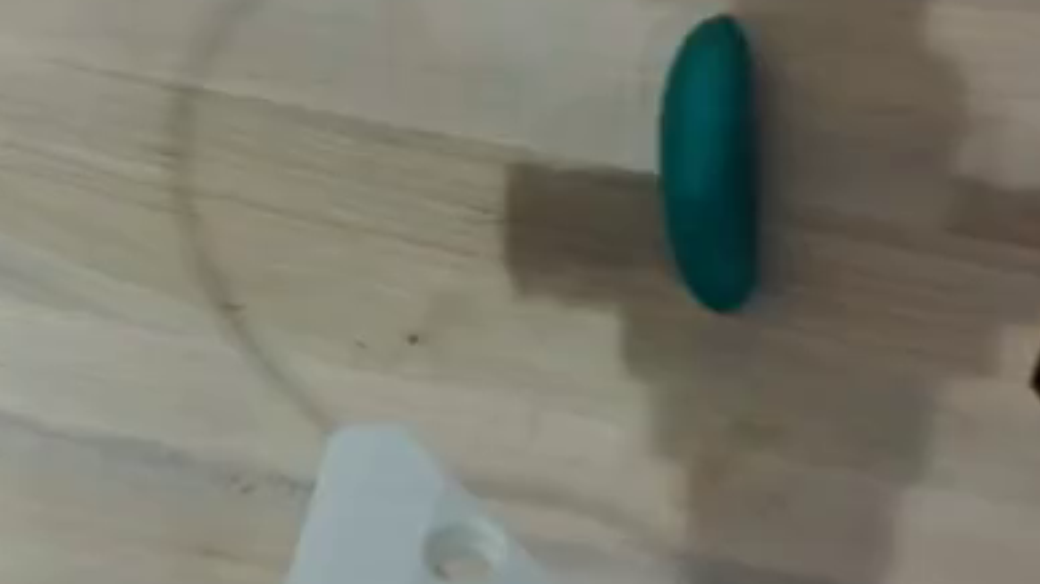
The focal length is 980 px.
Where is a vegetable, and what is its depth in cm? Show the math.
Pixel: (708, 159)
Edges: (708, 20), (708, 306)
Size in pixels = 306 - 20 = 286 px
True size ≈ 8.9 cm
Distance from the camera = focal length · true size / size in pixels = 980 · 8.9 / 286 = 30.5 cm
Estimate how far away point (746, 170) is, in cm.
30.5
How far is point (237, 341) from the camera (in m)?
0.363
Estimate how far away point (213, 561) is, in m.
0.389
